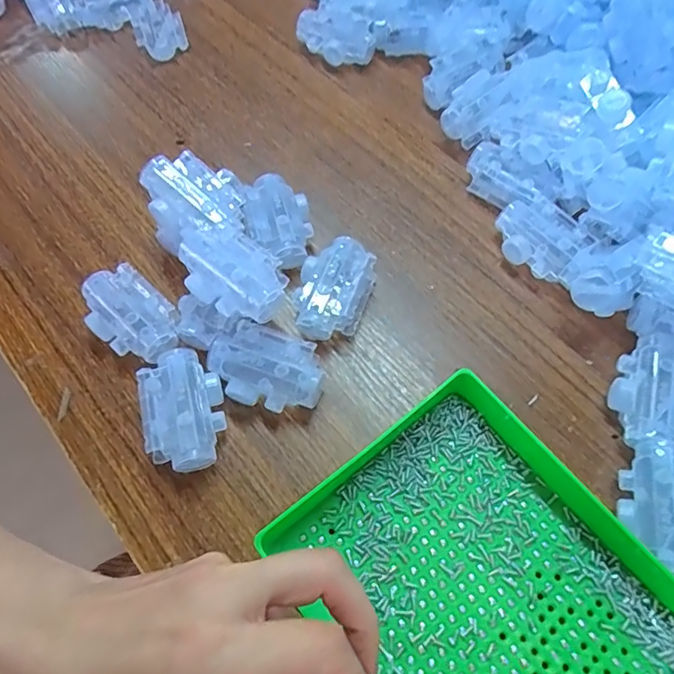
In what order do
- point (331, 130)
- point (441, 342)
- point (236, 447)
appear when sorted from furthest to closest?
point (331, 130) > point (441, 342) > point (236, 447)

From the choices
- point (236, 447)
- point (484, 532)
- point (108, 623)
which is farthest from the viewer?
point (236, 447)

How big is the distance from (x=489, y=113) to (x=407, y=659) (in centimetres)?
36.7

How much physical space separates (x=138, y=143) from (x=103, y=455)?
257 mm

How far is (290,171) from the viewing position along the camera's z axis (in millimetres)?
402

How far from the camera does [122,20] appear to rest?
463mm

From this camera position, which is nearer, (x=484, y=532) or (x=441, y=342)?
(x=484, y=532)

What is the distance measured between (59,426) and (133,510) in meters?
0.072

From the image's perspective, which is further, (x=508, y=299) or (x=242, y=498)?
(x=508, y=299)

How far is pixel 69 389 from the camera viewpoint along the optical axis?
32.0cm

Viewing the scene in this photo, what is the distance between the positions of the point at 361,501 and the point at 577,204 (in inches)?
10.27

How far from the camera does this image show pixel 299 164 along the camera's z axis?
1.328 ft

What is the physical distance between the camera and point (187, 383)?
0.973ft

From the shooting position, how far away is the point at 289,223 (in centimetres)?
34.7

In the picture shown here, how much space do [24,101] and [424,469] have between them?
0.440 m

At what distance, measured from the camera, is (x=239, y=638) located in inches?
6.74

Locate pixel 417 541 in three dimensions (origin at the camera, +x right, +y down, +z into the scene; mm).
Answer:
(43, 109, 272)

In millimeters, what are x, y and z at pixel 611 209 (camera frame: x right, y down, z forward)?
(173, -81, 320)

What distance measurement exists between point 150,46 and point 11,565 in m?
0.418

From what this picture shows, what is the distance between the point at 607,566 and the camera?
0.265 meters

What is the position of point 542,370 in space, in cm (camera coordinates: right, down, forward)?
(13.3, 2.2, 32.9)

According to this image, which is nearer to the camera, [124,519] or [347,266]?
[124,519]

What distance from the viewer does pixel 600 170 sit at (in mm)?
328
